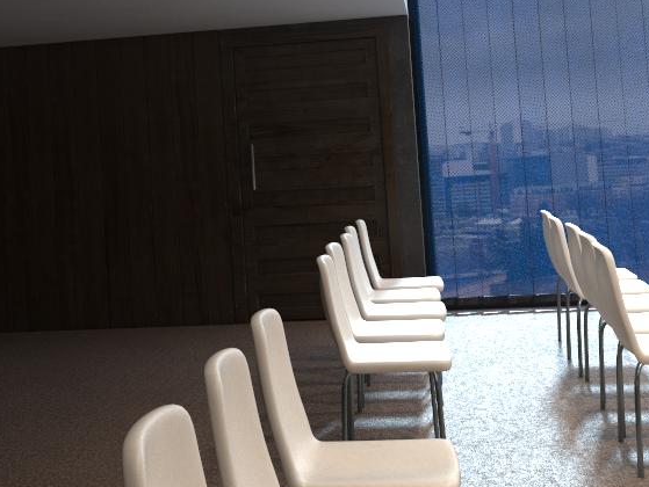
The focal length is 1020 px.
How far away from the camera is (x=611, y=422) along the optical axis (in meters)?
5.05

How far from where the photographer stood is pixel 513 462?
4518 mm

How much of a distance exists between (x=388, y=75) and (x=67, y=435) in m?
4.18

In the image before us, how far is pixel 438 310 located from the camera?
5.72 metres

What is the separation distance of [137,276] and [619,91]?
14.0 ft

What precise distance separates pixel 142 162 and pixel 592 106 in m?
3.76

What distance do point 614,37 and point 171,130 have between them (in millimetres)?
3734

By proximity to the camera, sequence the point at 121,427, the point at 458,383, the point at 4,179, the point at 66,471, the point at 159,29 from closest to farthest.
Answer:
the point at 66,471 < the point at 121,427 < the point at 458,383 < the point at 159,29 < the point at 4,179

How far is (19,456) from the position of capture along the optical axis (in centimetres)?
497

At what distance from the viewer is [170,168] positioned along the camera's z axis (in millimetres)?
8504

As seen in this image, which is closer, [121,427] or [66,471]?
[66,471]

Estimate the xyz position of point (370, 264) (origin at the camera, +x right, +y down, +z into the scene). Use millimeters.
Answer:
(299, 131, 6734)

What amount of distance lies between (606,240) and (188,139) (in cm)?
351

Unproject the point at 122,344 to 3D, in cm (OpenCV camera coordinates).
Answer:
(-154, 76, 788)

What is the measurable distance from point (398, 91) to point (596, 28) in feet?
5.53

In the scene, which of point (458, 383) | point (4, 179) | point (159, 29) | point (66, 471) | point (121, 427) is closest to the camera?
point (66, 471)

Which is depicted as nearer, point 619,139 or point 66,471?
point 66,471

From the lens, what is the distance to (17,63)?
28.1ft

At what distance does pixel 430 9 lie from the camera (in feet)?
27.6

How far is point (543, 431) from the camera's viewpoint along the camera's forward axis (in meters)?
4.95

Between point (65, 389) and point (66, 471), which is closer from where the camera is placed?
point (66, 471)

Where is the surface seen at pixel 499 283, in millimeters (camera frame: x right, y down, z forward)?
(1430, 312, 8548)

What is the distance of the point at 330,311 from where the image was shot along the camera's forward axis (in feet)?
14.3
